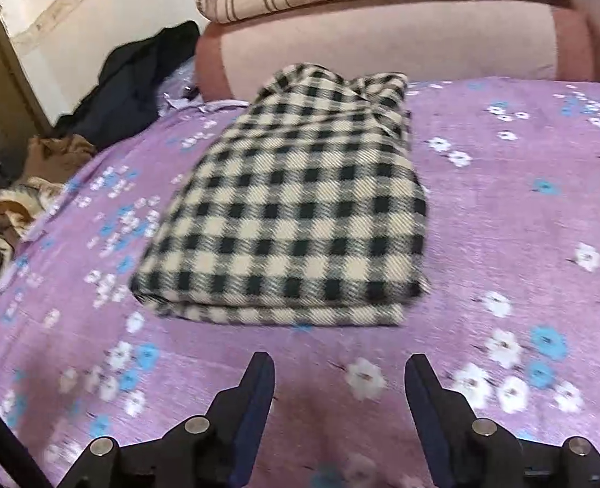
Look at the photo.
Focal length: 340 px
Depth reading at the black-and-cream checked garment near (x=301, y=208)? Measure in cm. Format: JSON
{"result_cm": 25.3}
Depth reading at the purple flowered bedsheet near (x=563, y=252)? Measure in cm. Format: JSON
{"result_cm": 19.5}
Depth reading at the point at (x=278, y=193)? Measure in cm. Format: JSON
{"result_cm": 26.6}
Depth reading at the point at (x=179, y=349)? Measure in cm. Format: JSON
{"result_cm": 23.8}
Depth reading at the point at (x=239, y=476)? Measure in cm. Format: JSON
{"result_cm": 6.5}
